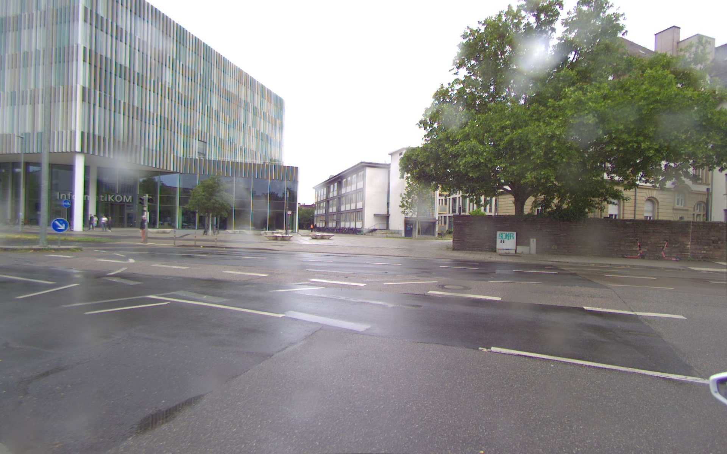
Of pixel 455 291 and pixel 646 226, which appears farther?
pixel 646 226

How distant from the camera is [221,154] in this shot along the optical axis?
62.3 m

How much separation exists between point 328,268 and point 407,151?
18.4m

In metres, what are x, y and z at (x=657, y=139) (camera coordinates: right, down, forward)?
(13.84, -4.12, 17.74)

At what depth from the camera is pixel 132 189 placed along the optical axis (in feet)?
200

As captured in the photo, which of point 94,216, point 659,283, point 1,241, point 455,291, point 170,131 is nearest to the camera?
point 455,291

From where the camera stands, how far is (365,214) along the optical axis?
60.8 metres

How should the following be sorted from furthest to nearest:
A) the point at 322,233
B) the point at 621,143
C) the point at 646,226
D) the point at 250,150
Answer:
the point at 250,150 > the point at 322,233 > the point at 646,226 > the point at 621,143

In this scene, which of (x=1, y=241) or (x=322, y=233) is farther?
(x=322, y=233)

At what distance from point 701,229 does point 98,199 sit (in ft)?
209

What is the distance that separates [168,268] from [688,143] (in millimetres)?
22216

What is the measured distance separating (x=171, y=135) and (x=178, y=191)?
7.45 metres

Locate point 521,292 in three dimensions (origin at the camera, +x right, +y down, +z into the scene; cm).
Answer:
(320, 124, 768)

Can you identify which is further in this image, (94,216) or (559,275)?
(94,216)

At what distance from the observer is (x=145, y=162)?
162 ft

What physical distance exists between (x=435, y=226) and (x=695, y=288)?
159ft

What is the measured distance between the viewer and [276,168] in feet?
189

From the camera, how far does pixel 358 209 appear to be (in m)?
61.9

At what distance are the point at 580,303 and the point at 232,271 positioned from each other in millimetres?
7756

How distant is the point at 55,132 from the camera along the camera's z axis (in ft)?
131

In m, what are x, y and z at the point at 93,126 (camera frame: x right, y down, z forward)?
(-29.95, -10.93, 40.90)

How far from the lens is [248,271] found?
957 centimetres

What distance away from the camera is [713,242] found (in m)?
21.9
